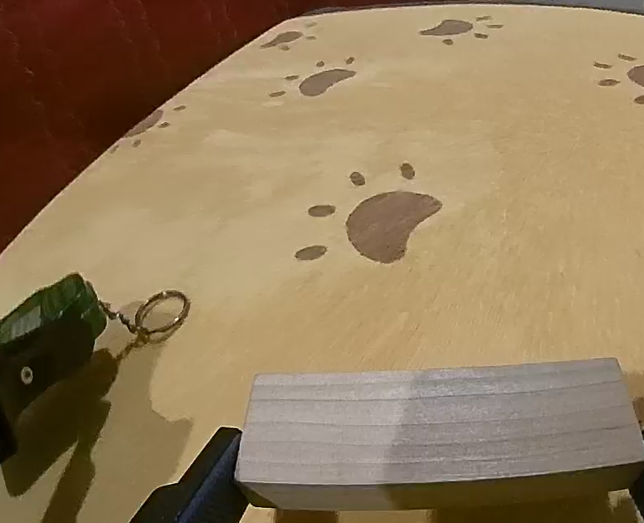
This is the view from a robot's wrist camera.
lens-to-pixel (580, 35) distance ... 0.31 m
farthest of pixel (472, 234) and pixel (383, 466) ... pixel (472, 234)
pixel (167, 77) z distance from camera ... 0.44 m
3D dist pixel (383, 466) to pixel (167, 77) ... 0.43 m
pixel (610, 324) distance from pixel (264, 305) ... 0.13 m
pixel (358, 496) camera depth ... 0.10 m
